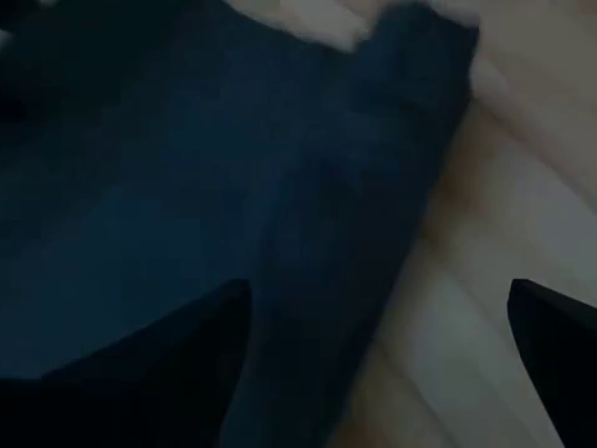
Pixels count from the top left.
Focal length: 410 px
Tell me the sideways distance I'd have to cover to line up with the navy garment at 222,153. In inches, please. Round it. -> 3 inches to the left.
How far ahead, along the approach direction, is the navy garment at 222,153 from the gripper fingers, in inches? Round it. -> 5 inches.
